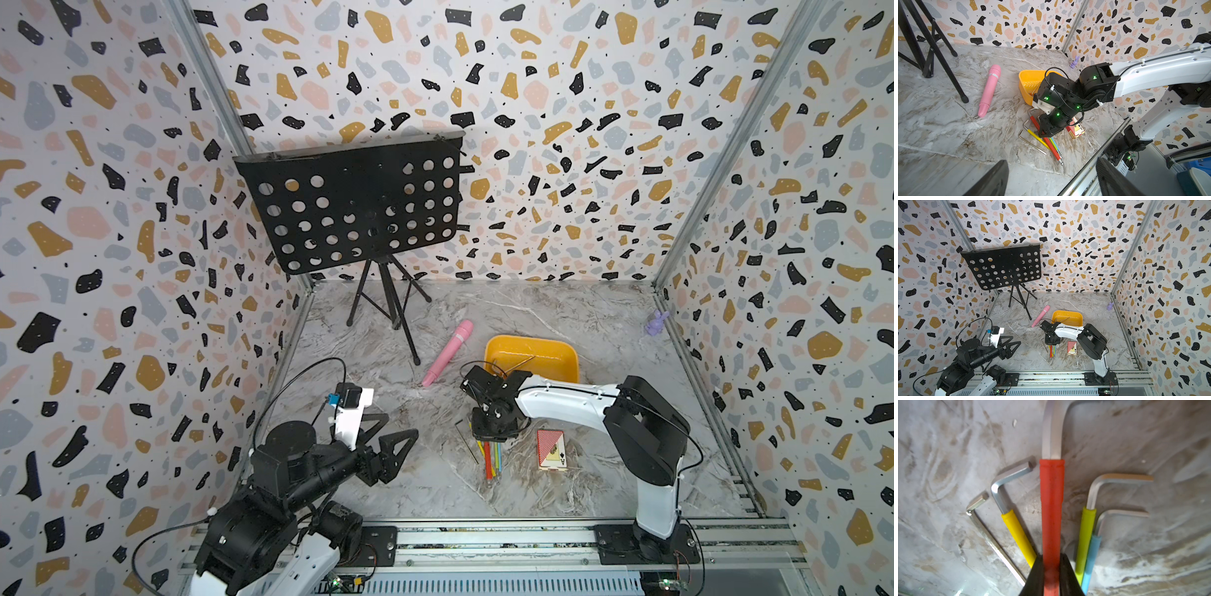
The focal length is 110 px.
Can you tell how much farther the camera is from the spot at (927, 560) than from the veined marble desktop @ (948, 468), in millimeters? 60 mm
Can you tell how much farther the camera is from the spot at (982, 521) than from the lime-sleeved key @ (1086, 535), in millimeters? 22 mm
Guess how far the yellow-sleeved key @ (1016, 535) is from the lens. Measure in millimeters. 86 mm
